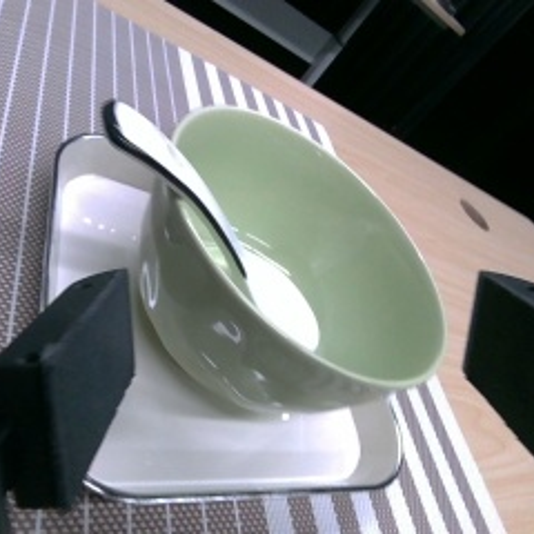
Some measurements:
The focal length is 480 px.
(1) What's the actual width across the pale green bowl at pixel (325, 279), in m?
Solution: I'd put it at 0.111 metres.
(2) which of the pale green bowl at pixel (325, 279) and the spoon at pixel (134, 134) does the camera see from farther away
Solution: The pale green bowl is more distant.
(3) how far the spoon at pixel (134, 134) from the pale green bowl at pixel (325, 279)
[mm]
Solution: 132 millimetres
